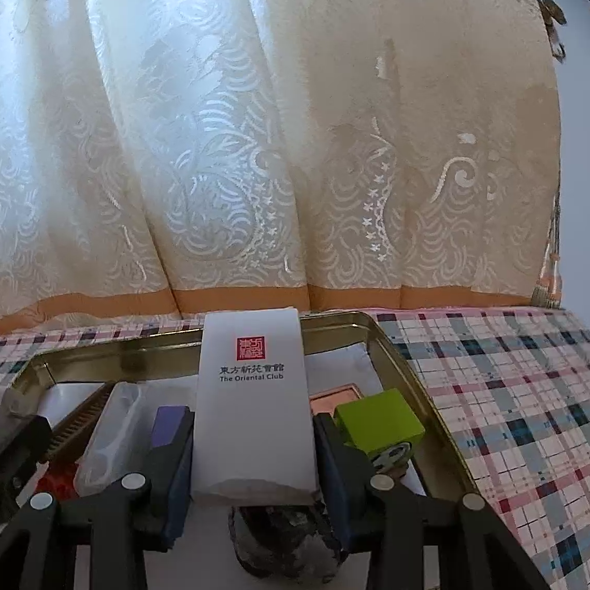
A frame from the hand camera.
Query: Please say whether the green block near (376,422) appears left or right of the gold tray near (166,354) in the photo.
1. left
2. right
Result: 2
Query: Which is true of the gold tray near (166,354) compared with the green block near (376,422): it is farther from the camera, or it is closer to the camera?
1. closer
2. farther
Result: 2
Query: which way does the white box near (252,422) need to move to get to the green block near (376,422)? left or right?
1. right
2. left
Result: 1
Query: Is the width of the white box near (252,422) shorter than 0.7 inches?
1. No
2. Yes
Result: 1
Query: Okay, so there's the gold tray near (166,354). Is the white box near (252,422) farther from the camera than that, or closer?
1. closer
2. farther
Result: 1
